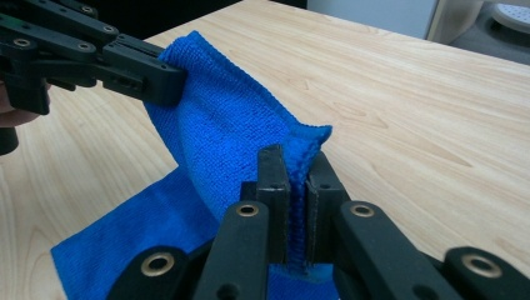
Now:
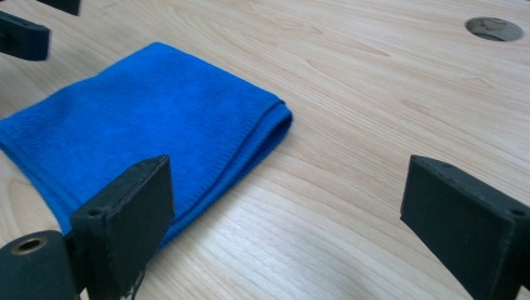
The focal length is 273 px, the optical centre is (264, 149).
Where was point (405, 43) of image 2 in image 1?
[490, 148]
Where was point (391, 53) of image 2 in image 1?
[474, 162]
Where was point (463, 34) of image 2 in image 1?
out of view
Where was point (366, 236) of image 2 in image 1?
out of view
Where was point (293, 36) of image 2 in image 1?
[354, 130]
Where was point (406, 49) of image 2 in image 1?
[493, 158]
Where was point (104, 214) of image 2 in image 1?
on the gripper
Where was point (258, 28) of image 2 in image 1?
[315, 114]
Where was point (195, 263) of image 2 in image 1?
out of view
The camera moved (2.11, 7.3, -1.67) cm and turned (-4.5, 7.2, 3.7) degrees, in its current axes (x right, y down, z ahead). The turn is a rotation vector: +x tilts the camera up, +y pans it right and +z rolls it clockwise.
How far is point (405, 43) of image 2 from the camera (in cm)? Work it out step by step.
Match in image 1: (490, 148)
Lens distortion: small
With the camera's turn undone = (490, 148) rotated by (4.5, -7.2, -3.7) degrees = (437, 115)
Shift in y = 115 - 43 = 72 px
Pixels from centre = 115 - 149 = -34 px
Depth = (focal length × move down - pixels from centre × move ahead) / shift = (273 × 7.3 - (-34) × (-1.67)) / 72 = (1992.9 - 56.78) / 72 = 1936.12 / 72 = 26.9 cm
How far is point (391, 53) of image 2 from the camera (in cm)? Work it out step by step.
Match in image 1: (474, 162)
Lens distortion: small
With the camera's turn undone = (474, 162) rotated by (4.5, -7.2, -3.7) degrees = (424, 129)
Shift in y = 129 - 53 = 76 px
Pixels from centre = 129 - 149 = -20 px
Depth = (focal length × move down - pixels from centre × move ahead) / shift = (273 × 7.3 - (-20) × (-1.67)) / 76 = (1992.9 - 33.4) / 76 = 1959.5 / 76 = 25.8 cm
